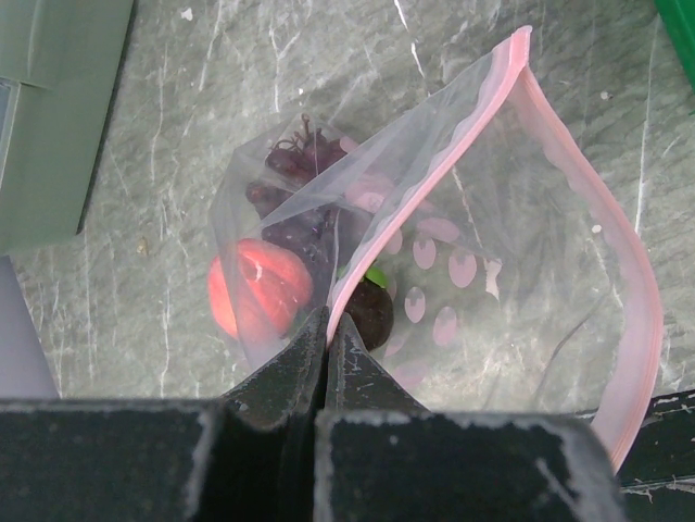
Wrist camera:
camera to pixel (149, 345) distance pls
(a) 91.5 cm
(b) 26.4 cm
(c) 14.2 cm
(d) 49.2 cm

d

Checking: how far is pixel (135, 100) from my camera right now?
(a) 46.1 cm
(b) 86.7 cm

a

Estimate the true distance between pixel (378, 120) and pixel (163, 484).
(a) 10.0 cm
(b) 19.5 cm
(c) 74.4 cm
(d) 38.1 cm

d

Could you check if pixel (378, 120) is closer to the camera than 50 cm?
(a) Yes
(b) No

a

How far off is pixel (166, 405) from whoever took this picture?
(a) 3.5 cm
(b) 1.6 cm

a

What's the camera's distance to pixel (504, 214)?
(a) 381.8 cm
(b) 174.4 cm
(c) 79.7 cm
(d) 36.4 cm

d

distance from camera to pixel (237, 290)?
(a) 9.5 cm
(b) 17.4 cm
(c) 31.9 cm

c

